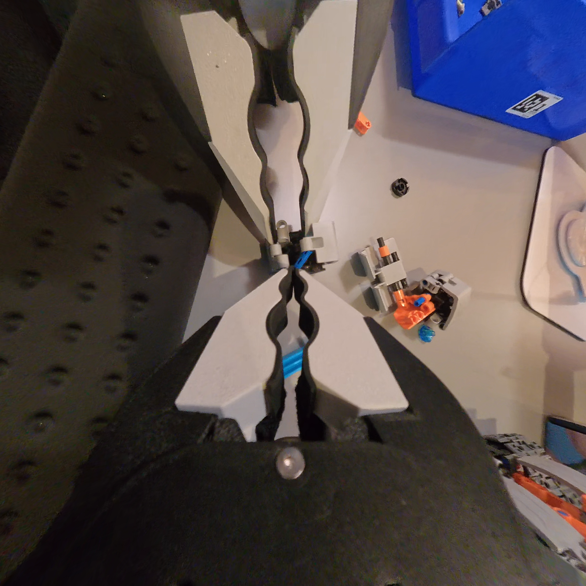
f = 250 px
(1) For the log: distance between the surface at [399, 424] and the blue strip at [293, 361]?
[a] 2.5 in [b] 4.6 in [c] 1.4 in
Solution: [b] 4.6 in
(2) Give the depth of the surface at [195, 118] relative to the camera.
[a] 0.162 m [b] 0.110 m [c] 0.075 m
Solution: [b] 0.110 m
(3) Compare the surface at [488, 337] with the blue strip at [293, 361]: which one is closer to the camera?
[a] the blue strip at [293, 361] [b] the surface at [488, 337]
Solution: [a] the blue strip at [293, 361]
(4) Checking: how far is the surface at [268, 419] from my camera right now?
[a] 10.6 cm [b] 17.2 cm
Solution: [b] 17.2 cm
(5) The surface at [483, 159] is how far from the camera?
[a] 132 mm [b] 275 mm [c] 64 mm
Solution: [b] 275 mm
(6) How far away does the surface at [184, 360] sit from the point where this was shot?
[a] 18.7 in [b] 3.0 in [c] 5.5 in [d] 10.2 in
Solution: [b] 3.0 in
